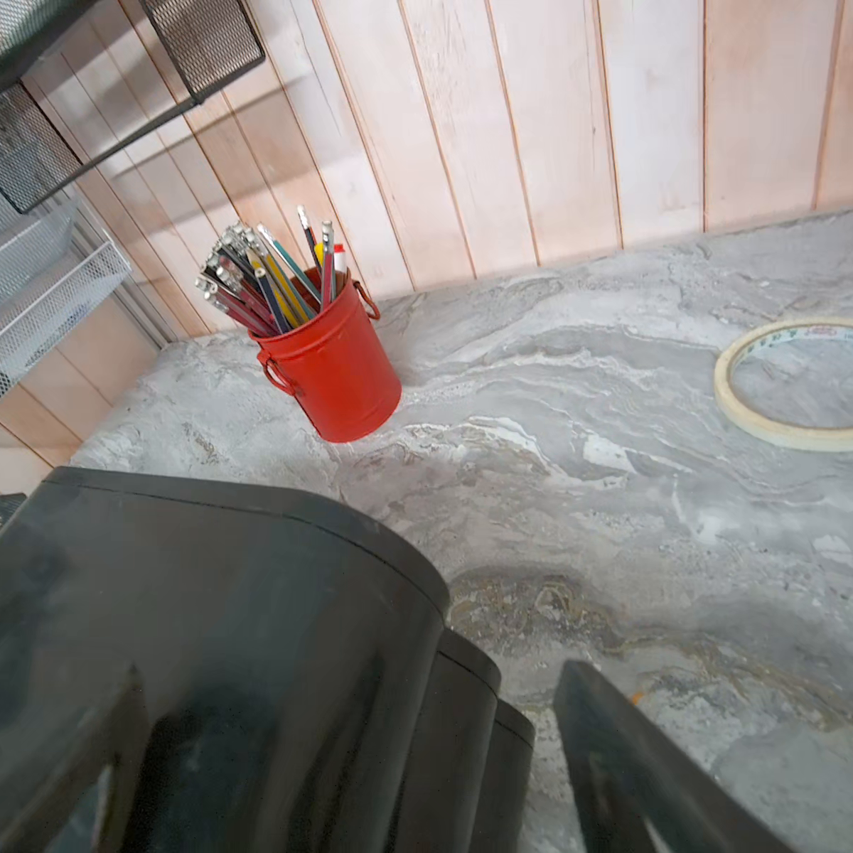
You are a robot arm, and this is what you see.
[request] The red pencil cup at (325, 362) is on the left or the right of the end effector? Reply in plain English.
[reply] Looks like left.
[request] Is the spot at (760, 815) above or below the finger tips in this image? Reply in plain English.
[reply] The spot at (760, 815) appears below the finger tips in the image.
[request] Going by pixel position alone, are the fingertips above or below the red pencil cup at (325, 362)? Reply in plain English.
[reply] In the shot, the fingertips are below the red pencil cup at (325, 362).
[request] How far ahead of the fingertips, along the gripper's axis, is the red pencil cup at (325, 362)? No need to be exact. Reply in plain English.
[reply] Close to 298 mm.
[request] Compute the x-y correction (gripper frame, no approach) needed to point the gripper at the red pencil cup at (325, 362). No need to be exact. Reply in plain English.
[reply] It's 29 mm left and 44 mm down.
